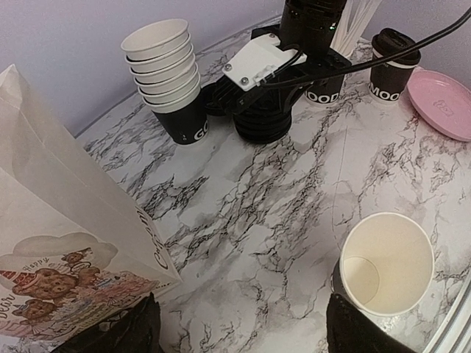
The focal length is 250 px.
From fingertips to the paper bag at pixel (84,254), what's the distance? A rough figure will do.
5 inches

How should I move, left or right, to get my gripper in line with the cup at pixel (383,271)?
Right

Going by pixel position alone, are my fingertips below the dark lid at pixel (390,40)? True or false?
True

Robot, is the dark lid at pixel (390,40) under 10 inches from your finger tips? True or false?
False

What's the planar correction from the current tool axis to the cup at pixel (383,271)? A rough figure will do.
7 inches to the right; 4 inches down

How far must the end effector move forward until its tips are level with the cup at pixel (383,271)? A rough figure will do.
5 inches

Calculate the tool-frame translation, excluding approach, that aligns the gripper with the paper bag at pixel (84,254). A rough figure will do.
5 inches to the left, 1 inch down

